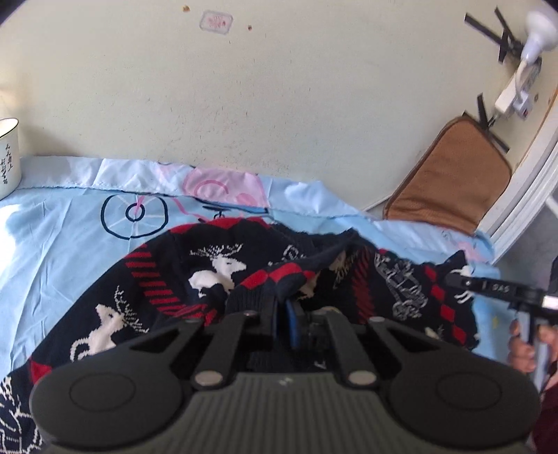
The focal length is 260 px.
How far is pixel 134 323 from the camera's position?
0.162 m

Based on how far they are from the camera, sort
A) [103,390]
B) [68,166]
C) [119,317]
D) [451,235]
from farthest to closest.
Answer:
[451,235] → [68,166] → [119,317] → [103,390]

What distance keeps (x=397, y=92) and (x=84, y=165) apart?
0.438 metres

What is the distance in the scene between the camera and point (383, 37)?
0.240 metres

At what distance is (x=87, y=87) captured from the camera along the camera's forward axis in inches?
8.00

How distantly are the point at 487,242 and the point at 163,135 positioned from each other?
72.1 centimetres

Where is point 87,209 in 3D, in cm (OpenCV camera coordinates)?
(-21.2, -3.2, 21.7)

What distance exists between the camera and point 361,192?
428 mm

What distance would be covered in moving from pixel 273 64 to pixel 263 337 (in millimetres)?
288

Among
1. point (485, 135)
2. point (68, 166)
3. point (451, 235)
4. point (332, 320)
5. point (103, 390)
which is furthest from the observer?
point (451, 235)

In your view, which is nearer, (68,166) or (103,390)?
(103,390)

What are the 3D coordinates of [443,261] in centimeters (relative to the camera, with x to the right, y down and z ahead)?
(27.8, 3.9, 40.0)

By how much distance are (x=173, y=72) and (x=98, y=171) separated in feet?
0.505

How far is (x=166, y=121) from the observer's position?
0.273m

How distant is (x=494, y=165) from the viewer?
0.414 metres

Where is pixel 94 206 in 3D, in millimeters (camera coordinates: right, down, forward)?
(-206, -36, 224)

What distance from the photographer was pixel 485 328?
0.313 meters

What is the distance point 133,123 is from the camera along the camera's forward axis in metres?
0.261

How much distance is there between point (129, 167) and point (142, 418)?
0.323m

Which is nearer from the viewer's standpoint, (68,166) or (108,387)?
(108,387)

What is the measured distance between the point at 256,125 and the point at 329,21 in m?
0.166

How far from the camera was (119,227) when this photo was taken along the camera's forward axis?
225mm
